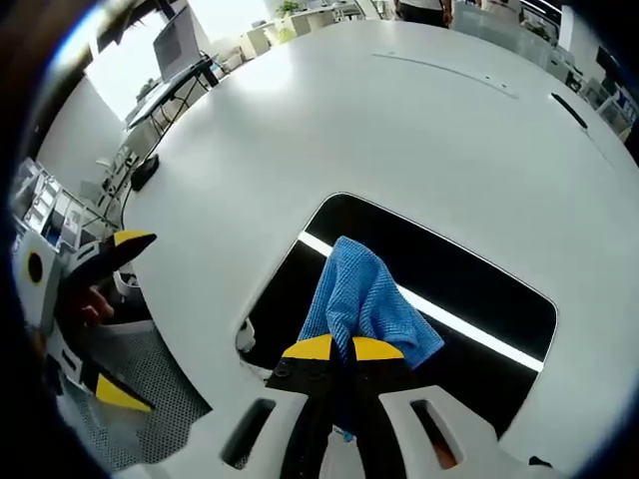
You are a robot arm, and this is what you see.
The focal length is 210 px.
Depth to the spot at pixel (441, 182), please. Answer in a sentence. The spot at pixel (441, 182) is at a depth of 16.5 centimetres.
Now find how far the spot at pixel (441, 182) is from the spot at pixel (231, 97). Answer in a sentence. The distance from the spot at pixel (231, 97) to the spot at pixel (441, 182) is 46.4 centimetres.
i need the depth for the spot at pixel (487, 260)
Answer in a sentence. The distance from the camera to the spot at pixel (487, 260) is 13.0 centimetres.
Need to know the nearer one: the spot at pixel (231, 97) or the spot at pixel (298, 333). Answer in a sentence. Between the spot at pixel (231, 97) and the spot at pixel (298, 333), the lens is nearest to the spot at pixel (298, 333).
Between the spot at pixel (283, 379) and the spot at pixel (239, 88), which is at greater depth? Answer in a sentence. Between the spot at pixel (239, 88) and the spot at pixel (283, 379), the one that lies farther from the camera is the spot at pixel (239, 88).
